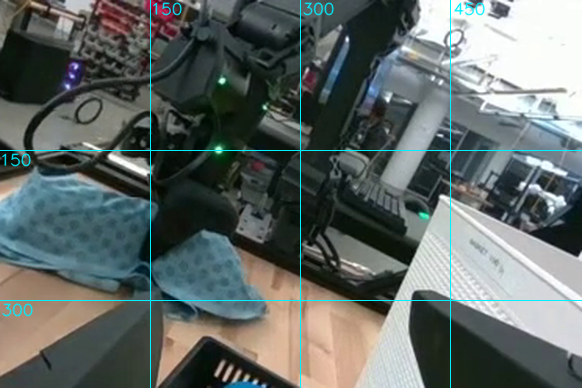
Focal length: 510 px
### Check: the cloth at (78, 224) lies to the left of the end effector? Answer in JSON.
{"estimate": true}

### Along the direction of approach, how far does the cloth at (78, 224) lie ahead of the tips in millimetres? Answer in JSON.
{"estimate_mm": 352}

